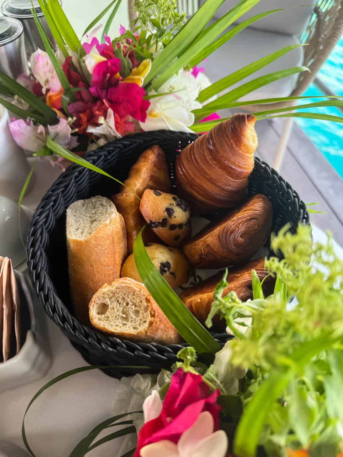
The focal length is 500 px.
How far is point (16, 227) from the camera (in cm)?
44.8
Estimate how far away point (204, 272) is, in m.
0.479
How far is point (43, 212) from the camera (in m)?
0.424
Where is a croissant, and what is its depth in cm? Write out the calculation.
Position in the image: (137, 185)
Edges: (127, 252), (155, 145)
Size in the image = sqrt((155 - 127)**2 + (252 - 145)**2) = 111 px
Actual size ~ 10.4 cm
Distance from the camera = focal length * actual size / size in the image = 500 * 10.4 / 111 = 46.8 cm
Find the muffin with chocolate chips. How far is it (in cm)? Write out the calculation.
Position in the image: (163, 264)
Edges: (124, 264), (189, 266)
Size in the image = sqrt((189 - 124)**2 + (266 - 264)**2) = 65 px
Actual size ~ 5.9 cm
Distance from the camera = focal length * actual size / size in the image = 500 * 5.9 / 65 = 45.4 cm
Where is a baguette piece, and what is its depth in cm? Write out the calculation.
Position in the image: (93, 249)
Edges: (84, 324), (99, 196)
Size in the image = sqrt((99 - 84)**2 + (324 - 196)**2) = 129 px
Actual size ~ 10.9 cm
Distance from the camera = focal length * actual size / size in the image = 500 * 10.9 / 129 = 42.2 cm
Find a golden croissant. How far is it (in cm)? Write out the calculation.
Position in the image: (218, 165)
Edges: (192, 207), (251, 114)
Size in the image = sqrt((251 - 192)**2 + (207 - 114)**2) = 110 px
Actual size ~ 10.1 cm
Distance from the camera = focal length * actual size / size in the image = 500 * 10.1 / 110 = 45.9 cm
